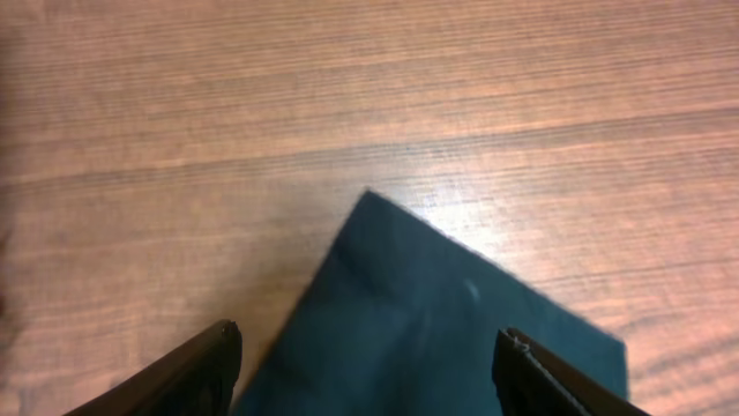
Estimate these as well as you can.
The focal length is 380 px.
Before approaching the black cloth located at [383, 348], the arm must first move 0.01 metres right and 0.05 metres down.
The approach depth from the fingertips to the black cloth located at [383, 348] is about 0.04 metres.
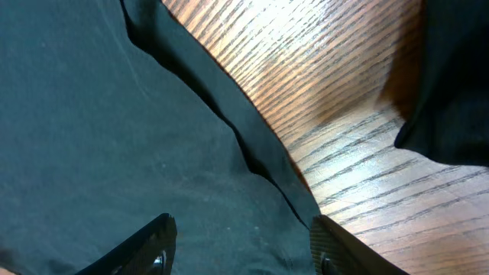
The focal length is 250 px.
Before approaching the dark cloth located at [138, 140], the arm must first move 0.07 metres left and 0.00 metres up.
The approach depth from the fingertips to the dark cloth located at [138, 140] is about 0.08 metres.
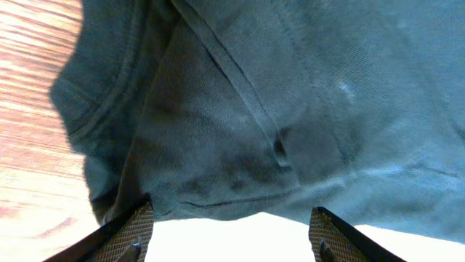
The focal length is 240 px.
Before approaching the dark cloth located at [245, 106], the arm must first move 0.01 metres right and 0.04 metres up.
The approach depth from the fingertips to the dark cloth located at [245, 106] is about 0.03 metres.
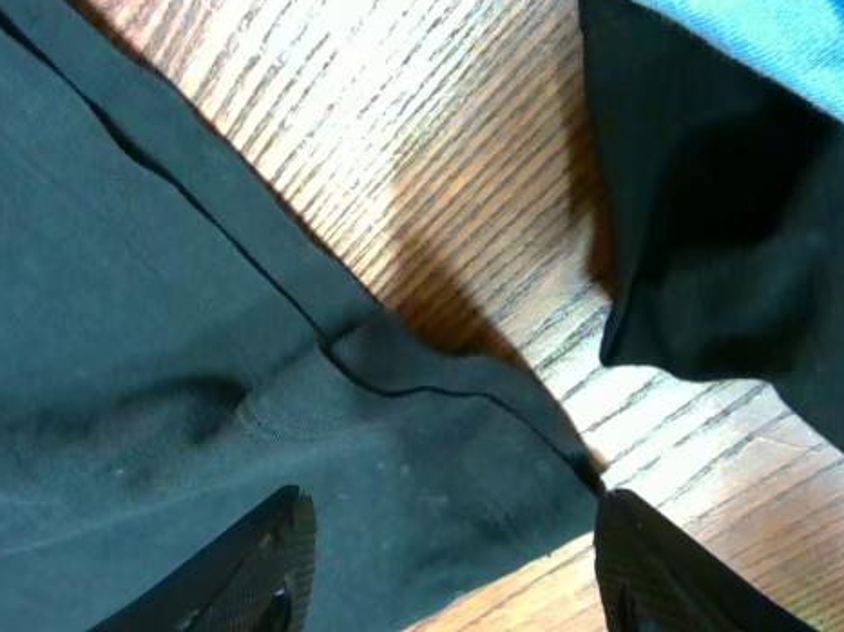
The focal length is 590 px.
Before approaching the dark cloth located at [806, 281], the arm must first move 0.06 metres right and 0.03 metres up.
The approach depth from the fingertips to the dark cloth located at [806, 281] is about 0.02 metres.
